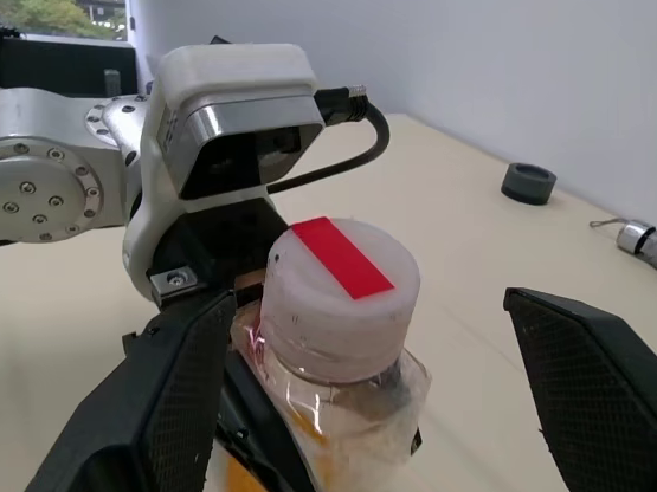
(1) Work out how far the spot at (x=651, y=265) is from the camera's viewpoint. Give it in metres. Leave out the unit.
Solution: 0.522
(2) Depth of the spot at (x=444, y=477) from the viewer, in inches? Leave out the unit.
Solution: 9.9
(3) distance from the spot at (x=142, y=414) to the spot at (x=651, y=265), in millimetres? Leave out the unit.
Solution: 603
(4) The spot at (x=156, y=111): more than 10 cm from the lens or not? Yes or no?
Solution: yes
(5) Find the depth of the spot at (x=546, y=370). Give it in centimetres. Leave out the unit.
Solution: 8.7
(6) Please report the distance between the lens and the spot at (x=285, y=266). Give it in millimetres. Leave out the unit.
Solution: 124
